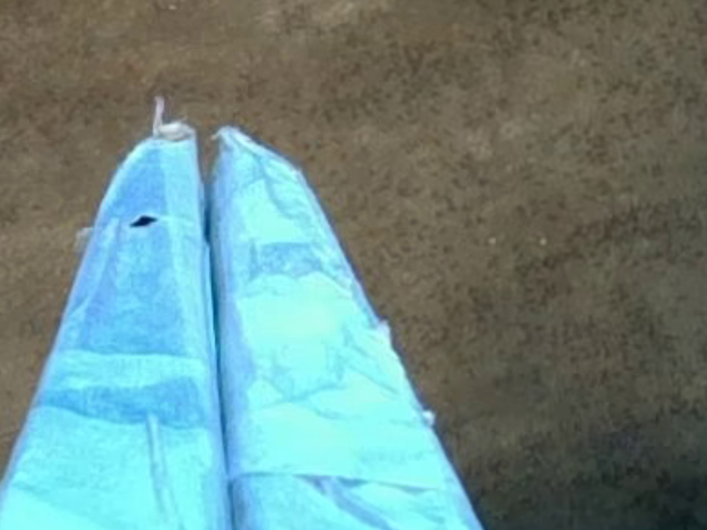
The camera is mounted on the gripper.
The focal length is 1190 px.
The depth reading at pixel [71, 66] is 52.5 cm.
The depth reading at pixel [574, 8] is 57.4 cm.
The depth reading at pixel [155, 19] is 53.1 cm.
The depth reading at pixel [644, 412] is 60.7 cm.
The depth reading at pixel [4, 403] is 53.9 cm.
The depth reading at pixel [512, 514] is 60.0 cm.
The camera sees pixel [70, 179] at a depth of 53.1 cm.
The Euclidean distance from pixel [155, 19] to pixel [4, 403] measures 19.3 cm.
